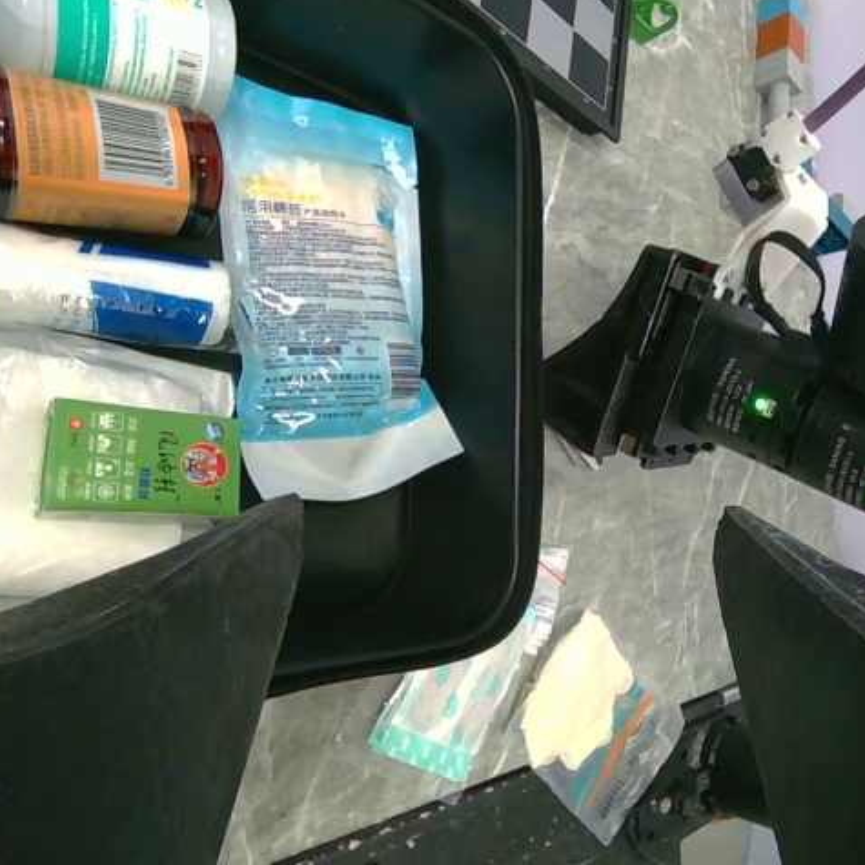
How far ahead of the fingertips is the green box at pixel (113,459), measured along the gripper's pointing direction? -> 5 cm
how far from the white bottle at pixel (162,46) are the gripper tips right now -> 20 cm
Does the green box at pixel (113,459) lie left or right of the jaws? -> left
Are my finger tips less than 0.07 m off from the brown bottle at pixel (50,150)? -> no
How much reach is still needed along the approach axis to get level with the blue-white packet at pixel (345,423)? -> 11 cm
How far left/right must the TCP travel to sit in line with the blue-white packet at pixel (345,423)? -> 7 cm left
